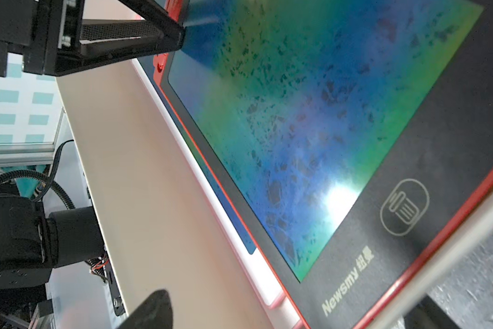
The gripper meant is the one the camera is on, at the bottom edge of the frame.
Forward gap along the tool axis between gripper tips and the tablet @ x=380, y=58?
4.7 centimetres.
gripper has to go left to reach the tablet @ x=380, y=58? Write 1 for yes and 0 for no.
0
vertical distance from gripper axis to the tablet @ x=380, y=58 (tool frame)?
Up by 6.3 centimetres.
